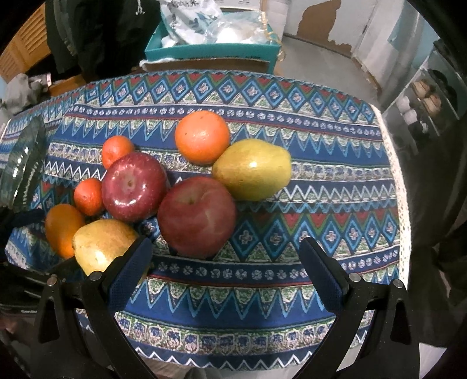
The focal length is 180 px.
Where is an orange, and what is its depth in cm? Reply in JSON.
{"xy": [202, 137], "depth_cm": 17.5}
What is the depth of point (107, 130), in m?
0.222
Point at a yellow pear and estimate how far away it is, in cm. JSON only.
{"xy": [102, 245], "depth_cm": 11.8}
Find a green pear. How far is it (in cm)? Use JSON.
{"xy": [252, 169], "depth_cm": 16.2}
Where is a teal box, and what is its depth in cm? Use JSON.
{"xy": [210, 49], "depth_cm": 34.1}
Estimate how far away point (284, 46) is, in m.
0.961
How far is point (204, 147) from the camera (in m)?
0.178
